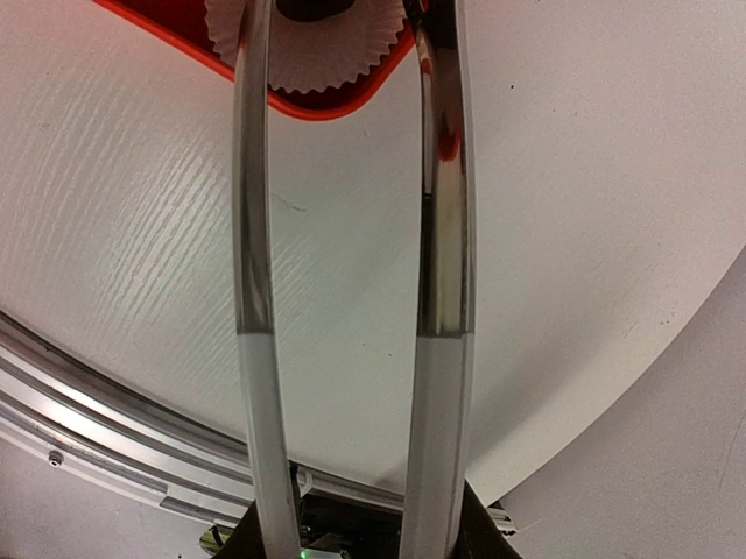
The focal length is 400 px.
> Turn the picture a full 360 degrees. Is the metal rail at pixel (106,432) now to the left or right of the white paper cup at pixel (305,59)?
left
> To touch the metal rail at pixel (106,432), would the camera have to travel farther than the white paper cup at pixel (305,59) is from it?
yes
> If a divider were set up midway between the white paper cup at pixel (305,59) and the metal rail at pixel (106,432), which compartment would the white paper cup at pixel (305,59) end up in, from the camera's view: left or right?
right
